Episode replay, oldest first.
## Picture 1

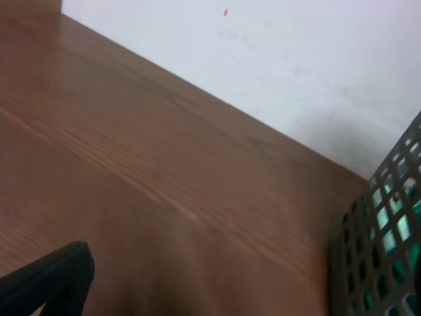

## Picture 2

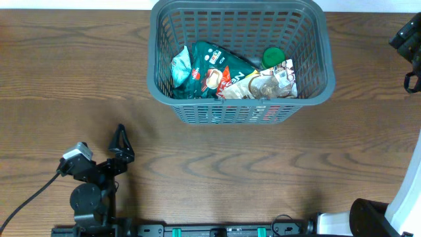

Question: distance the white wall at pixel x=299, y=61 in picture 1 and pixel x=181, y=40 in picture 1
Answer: ~255 millimeters

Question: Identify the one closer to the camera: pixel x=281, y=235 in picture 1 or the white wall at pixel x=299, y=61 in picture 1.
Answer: pixel x=281, y=235 in picture 1

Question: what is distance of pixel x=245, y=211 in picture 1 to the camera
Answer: ~403 millimeters

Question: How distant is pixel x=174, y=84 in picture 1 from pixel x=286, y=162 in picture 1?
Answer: ~290 millimeters

